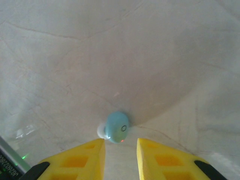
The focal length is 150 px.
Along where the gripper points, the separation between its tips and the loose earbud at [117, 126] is 0.010 m.
